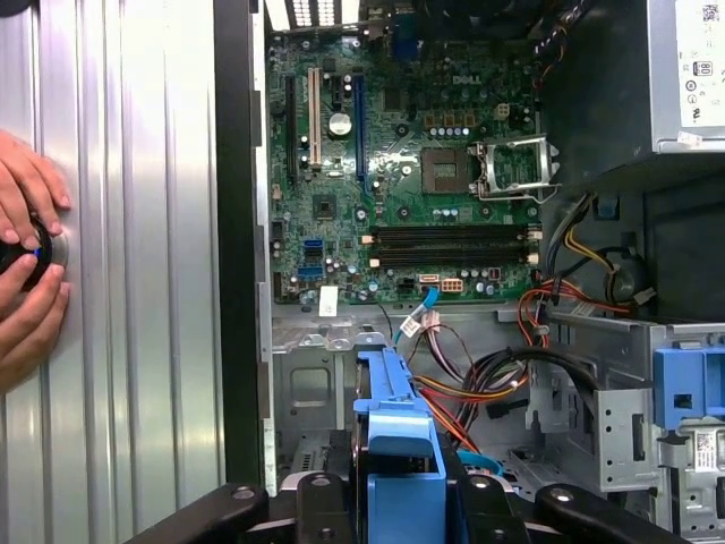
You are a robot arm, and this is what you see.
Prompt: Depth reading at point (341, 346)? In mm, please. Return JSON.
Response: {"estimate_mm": 261}

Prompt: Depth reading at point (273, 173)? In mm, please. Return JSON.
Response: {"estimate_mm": 395}

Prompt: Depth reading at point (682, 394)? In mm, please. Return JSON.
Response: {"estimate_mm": 261}

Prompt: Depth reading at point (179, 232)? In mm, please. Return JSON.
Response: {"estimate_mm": 414}

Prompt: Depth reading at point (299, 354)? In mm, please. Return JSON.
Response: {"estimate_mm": 413}

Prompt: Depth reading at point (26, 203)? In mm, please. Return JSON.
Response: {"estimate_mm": 379}

